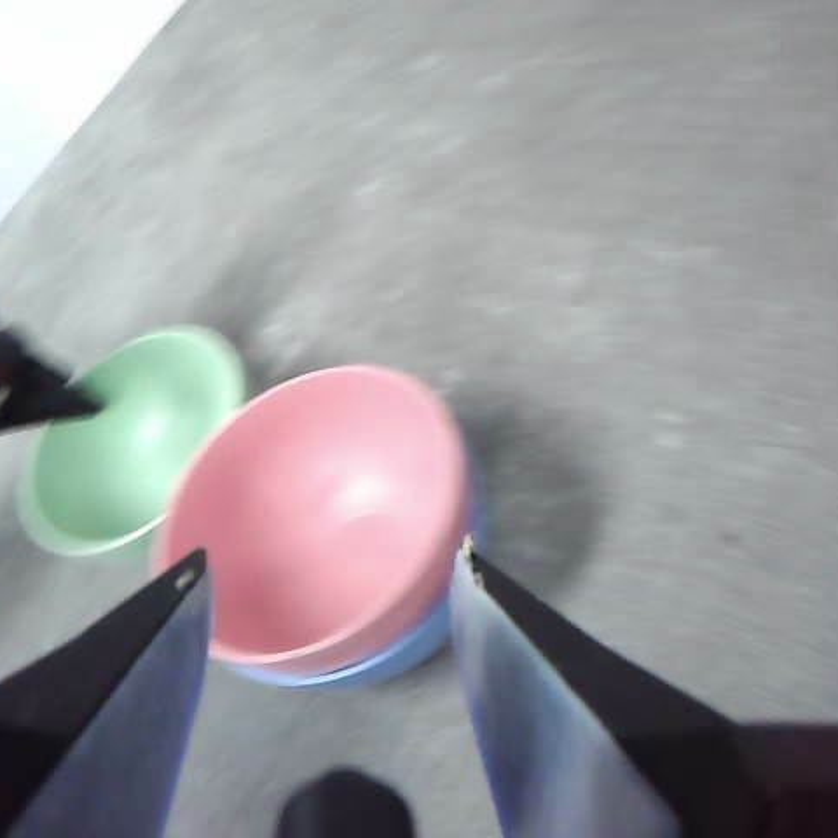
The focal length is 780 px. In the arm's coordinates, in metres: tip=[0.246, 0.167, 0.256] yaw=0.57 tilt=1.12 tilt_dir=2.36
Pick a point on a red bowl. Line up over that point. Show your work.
Red bowl: at (320, 489)
Spot straight below the gripper: below the image
Error right in the image ≈ -0.095 m
Error up in the image ≈ 0.175 m
Image right, in the arm's axes = (cos(yaw), sin(yaw)) = (cos(0.57), sin(0.57)) = (0.842, 0.540)
Image up, in the arm's axes = (-sin(yaw), cos(yaw)) = (-0.540, 0.842)
Move = error right × image right + error up × image up = -0.095 × (0.842, 0.540) + 0.175 × (-0.540, 0.842) = (-0.174, 0.096) m
Target = tip + move = (0.246, 0.167) + (-0.174, 0.096) = (0.072, 0.263) m
Length of the move = √((-0.174)² + 0.096²) = 0.199 m
Already lined up (within 0.02 m)? 0.199 ≥ 0.02, so no
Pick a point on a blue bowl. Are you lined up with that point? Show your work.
Blue bowl: at (407, 650)
Spot straight below the gripper: below the image
Error right in the image ≈ -0.043 m
Error up in the image ≈ 0.066 m
Image right, in the arm's axes = (cos(yaw), sin(yaw)) = (cos(0.57), sin(0.57)) = (0.842, 0.540)
Image up, in the arm's axes = (-sin(yaw), cos(yaw)) = (-0.540, 0.842)
Move = error right × image right + error up × image up = -0.043 × (0.842, 0.540) + 0.066 × (-0.540, 0.842) = (-0.072, 0.032) m
Target = tip + move = (0.246, 0.167) + (-0.072, 0.032) = (0.174, 0.199) m
Length of the move = √((-0.072)² + 0.032²) = 0.079 m
Lined up (within 0.02 m)? 0.079 ≥ 0.02, so no
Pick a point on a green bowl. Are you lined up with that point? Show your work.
Green bowl: at (126, 439)
Spot straight below the gripper: below the image
Error right in the image ≈ -0.241 m
Error up in the image ≈ 0.259 m
Image right, in the arm's axes = (cos(yaw), sin(yaw)) = (cos(0.57), sin(0.57)) = (0.842, 0.540)
Image up, in the arm's axes = (-sin(yaw), cos(yaw)) = (-0.540, 0.842)
Move = error right × image right + error up × image up = -0.241 × (0.842, 0.540) + 0.259 × (-0.540, 0.842) = (-0.343, 0.088) m
Target = tip + move = (0.246, 0.167) + (-0.343, 0.088) = (-0.097, 0.255) m
Length of the move = √((-0.343)² + 0.088²) = 0.354 m
Lined up (within 0.02 m)? 0.354 ≥ 0.02, so no
